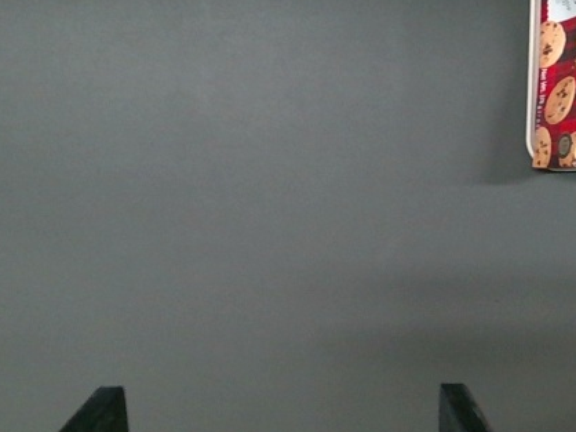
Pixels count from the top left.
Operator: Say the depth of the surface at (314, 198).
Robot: 59cm
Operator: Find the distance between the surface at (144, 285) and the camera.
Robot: 63cm
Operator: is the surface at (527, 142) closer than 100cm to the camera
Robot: yes
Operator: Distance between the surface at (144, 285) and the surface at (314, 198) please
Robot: 22cm
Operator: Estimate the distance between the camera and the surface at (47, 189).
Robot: 62cm
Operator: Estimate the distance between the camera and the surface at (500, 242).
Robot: 58cm
